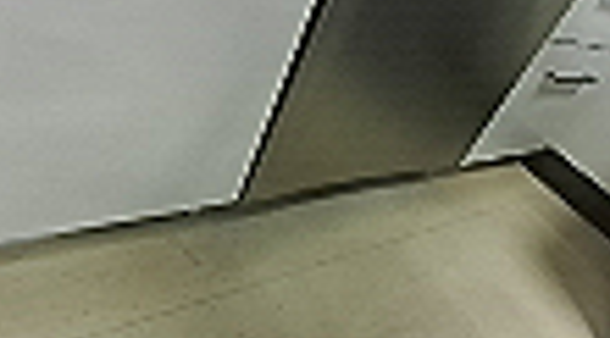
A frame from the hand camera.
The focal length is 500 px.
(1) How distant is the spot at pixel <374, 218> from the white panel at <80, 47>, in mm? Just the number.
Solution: 733
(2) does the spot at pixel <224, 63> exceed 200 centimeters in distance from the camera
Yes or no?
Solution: no
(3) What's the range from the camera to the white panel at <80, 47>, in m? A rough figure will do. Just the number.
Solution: 0.54
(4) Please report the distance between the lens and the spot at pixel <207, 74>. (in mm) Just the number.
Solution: 626
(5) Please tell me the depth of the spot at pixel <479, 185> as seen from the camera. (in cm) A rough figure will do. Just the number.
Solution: 143
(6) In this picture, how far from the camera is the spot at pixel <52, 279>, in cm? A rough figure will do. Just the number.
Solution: 76
